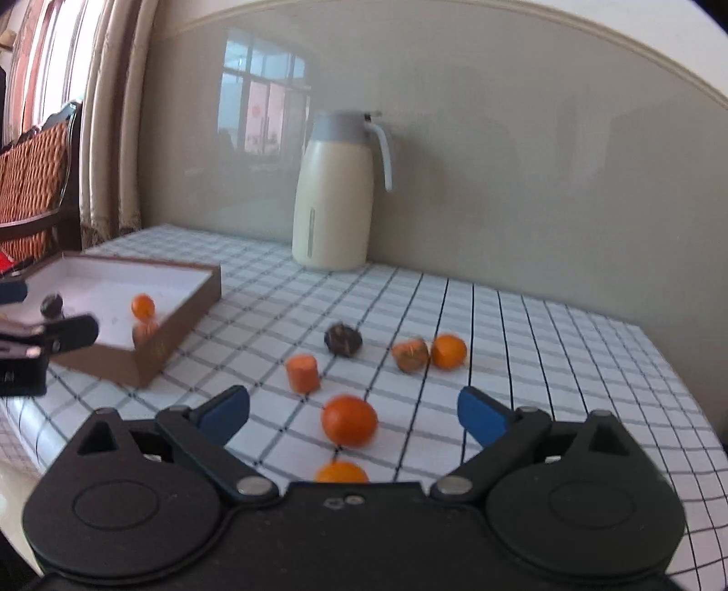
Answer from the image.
[request] So how far away from us is the orange chunk at column 301, row 373 in this picture in centimeters?
[reply] approx. 28.8 centimeters
[request] So how far away from us is the point at column 531, row 266 in this picture in centimeters?
[reply] approx. 55.8 centimeters
[request] So how far away from us is the box at column 150, row 350 in this picture in centimeters?
[reply] approx. 26.7 centimeters
[request] So how far away from us is the brown fruit at column 411, row 355 in this picture in centimeters?
[reply] approx. 32.7 centimeters
[request] So how far away from us is the dark fruit at column 342, row 340 in this picture in centimeters?
[reply] approx. 34.5 centimeters
[request] So how far away from us is the point at column 267, row 172 in this picture in centimeters?
[reply] approx. 64.7 centimeters
[request] What's the z-distance of the point at column 584, row 165 from the camera in centimeters?
[reply] approx. 45.7 centimeters
[request] Of the point at column 171, row 482 and the point at column 372, row 102, which sits deeper in the scene?
[reply] the point at column 372, row 102
